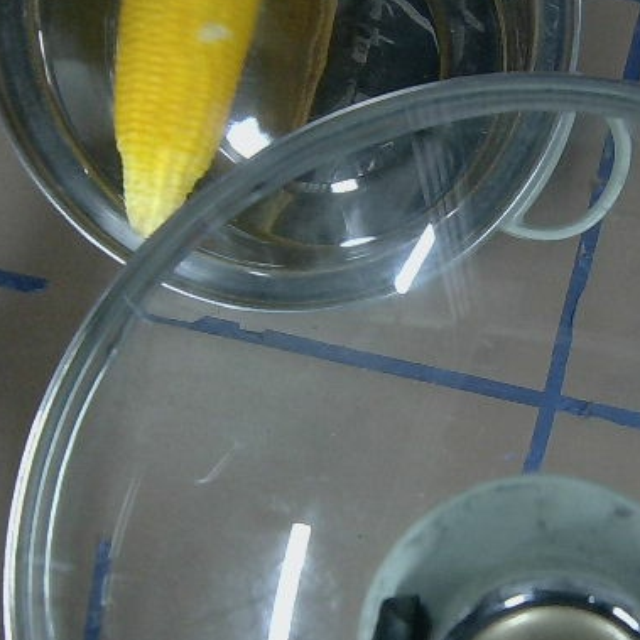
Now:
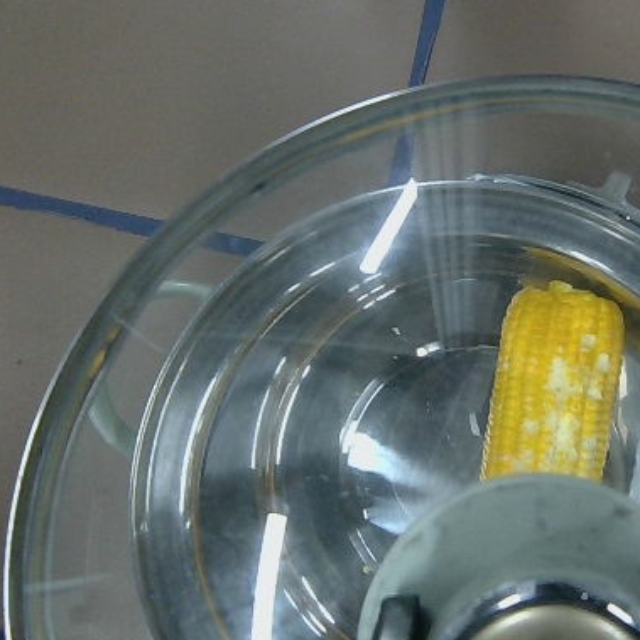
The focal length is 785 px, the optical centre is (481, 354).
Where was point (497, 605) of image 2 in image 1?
moved
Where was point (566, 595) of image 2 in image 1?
moved
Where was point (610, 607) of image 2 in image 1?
moved
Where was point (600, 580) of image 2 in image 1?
moved
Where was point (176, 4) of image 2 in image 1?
out of view
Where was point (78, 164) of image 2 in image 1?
out of view
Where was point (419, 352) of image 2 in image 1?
out of view
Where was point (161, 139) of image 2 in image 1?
out of view
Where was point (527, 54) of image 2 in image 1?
out of view
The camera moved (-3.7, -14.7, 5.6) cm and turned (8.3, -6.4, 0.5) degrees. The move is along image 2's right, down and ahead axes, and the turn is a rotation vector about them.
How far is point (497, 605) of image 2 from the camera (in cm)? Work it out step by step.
In image 1: it moved, so can't triangulate
Depth ≈ 13.3 cm
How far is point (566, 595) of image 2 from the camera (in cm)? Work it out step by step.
In image 1: it moved, so can't triangulate
Depth ≈ 13.3 cm
